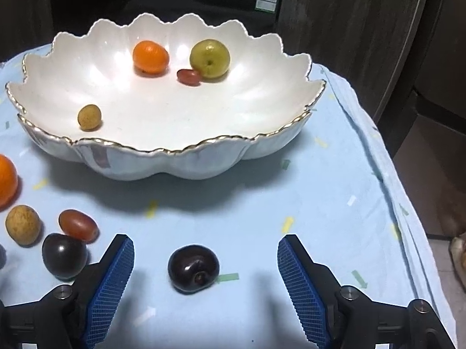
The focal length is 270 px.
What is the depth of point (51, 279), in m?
0.14
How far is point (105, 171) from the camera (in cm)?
15.3
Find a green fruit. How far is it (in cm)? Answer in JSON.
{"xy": [210, 57], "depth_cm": 29.0}
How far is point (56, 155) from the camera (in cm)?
16.5
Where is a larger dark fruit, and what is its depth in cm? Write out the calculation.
Location: (193, 265)
Endpoints: (169, 277), (217, 258)
Span in the image = √((217 − 169)² + (277 − 258)²) = 52 px
Physical span ≈ 2.8 cm
Depth = focal length × physical span ÷ span in the image = 270 × 2.8 ÷ 52 = 14.5 cm
